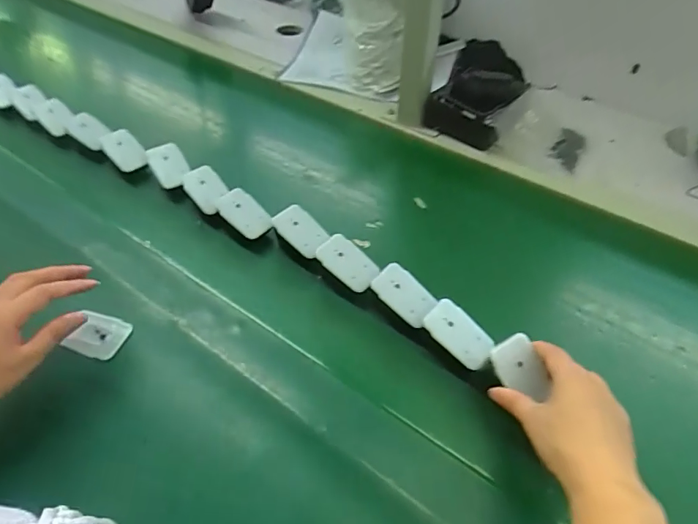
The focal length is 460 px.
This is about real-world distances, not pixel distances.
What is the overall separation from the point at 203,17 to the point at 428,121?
51.8 centimetres

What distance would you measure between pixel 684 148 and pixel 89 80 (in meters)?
1.05

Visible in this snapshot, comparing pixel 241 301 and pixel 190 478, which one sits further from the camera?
pixel 241 301

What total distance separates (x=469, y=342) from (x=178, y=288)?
0.32 meters

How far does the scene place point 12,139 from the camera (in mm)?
669

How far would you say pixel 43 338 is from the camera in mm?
382

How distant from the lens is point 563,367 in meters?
0.35

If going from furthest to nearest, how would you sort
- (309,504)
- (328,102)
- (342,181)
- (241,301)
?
(328,102) > (342,181) > (241,301) > (309,504)

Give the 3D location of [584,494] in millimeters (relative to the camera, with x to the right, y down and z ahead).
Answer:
(145, 144, 284)

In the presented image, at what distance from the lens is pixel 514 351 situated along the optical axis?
40.0cm

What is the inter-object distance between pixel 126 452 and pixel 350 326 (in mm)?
239

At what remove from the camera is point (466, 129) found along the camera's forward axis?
652mm

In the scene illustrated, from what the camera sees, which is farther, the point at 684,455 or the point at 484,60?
the point at 484,60

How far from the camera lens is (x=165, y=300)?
508 mm

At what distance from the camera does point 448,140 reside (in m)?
0.68

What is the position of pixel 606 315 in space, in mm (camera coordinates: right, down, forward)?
(271, 56, 484)

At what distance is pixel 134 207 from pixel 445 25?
1.786ft

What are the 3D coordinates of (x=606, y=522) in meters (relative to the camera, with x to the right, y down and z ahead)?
(0.147, 0.149, 0.263)

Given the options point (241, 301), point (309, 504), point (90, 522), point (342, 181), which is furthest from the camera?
point (342, 181)

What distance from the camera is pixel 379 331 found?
0.49 metres

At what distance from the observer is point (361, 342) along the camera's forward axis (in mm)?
496

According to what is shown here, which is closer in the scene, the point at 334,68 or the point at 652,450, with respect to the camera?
the point at 652,450

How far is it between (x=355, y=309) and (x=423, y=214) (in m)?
0.23
